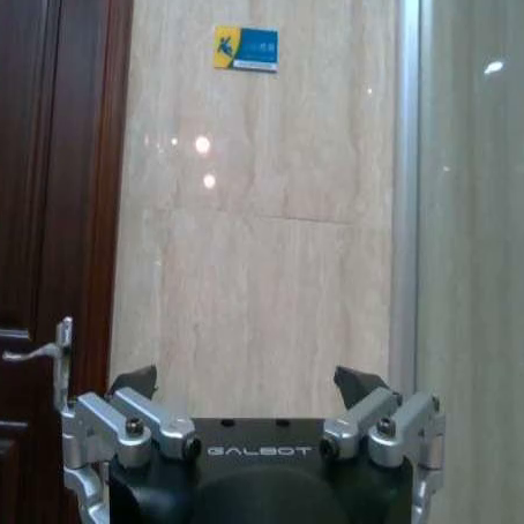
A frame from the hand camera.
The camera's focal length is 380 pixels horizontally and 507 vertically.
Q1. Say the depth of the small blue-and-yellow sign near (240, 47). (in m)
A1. 0.715 metres

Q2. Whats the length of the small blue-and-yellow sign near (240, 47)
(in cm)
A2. 11.9 centimetres

